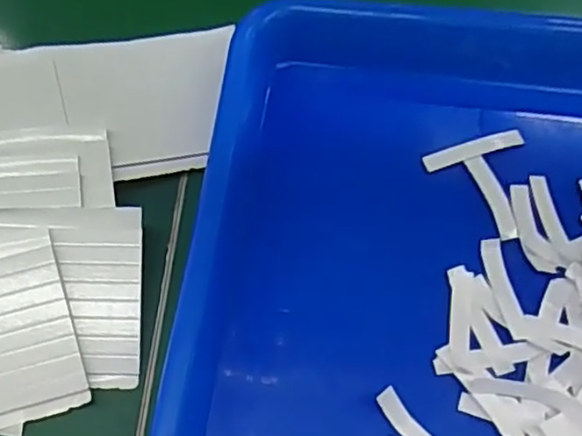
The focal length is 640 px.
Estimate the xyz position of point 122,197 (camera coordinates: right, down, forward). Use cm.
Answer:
(-7.9, -0.9, 29.4)

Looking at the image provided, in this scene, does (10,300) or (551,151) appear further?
(551,151)

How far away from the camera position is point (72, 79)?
31.4 cm

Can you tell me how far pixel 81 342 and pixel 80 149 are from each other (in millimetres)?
91

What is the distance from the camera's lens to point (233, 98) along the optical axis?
311 millimetres

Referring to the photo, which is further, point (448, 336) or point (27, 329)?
point (448, 336)

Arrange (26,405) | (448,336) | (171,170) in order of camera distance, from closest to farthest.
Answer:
(26,405) < (448,336) < (171,170)

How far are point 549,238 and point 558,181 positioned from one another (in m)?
0.030

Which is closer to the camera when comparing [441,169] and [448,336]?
[448,336]

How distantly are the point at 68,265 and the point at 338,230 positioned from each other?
0.121 metres

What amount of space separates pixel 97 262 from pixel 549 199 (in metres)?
0.204

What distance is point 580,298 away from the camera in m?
0.292

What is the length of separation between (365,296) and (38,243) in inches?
5.68

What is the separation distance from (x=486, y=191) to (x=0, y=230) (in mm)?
219

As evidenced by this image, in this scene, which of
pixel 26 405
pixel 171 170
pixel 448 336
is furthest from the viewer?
pixel 171 170

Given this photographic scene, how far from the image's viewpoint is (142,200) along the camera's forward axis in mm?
300

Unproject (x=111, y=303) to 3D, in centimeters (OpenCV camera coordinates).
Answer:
(-7.9, 3.7, 26.9)

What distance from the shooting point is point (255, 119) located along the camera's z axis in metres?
0.312

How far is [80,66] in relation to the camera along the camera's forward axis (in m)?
0.317

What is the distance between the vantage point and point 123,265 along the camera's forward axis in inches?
10.81

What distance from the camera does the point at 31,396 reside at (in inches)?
9.74

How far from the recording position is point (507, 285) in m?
0.298

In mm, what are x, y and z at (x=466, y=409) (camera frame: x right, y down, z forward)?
(68, 78, 269)
